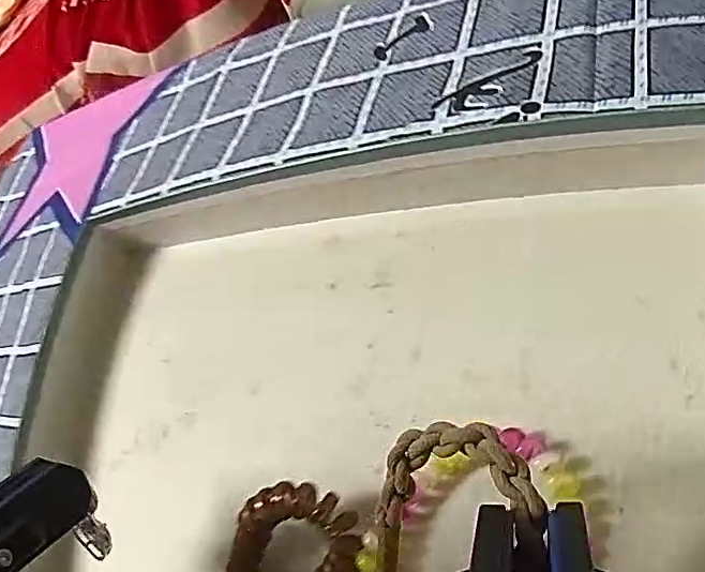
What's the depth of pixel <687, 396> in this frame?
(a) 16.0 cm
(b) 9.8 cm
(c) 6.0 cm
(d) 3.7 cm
a
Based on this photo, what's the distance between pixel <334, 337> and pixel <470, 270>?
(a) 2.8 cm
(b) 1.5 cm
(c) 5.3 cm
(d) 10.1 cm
c
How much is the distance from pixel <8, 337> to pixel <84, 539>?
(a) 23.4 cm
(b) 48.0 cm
a
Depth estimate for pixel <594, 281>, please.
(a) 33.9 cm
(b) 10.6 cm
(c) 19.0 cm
c
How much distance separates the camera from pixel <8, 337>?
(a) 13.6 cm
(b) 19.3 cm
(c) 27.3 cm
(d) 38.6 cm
d
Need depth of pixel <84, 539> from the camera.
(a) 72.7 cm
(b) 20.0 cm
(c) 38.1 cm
b
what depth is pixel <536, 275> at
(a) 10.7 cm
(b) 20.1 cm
b
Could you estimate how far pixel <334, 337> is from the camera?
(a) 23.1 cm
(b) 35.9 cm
a
